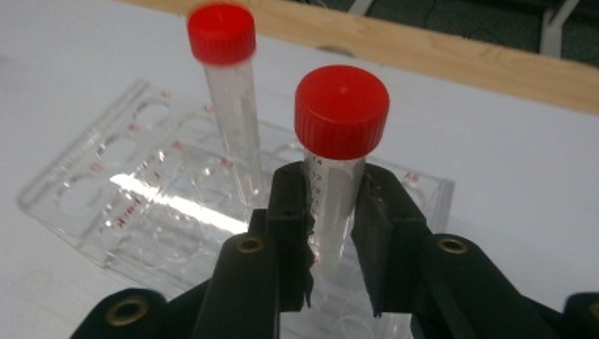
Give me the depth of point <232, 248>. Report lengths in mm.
69 mm
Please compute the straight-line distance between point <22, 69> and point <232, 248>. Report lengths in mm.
323 mm
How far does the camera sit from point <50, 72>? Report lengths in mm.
283 mm
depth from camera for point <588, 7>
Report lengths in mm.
1484 mm
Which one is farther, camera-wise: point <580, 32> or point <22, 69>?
point <580, 32>
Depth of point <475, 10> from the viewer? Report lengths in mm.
1464 mm
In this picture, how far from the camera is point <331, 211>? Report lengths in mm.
88 mm
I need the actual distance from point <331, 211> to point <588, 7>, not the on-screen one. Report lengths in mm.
2002 mm
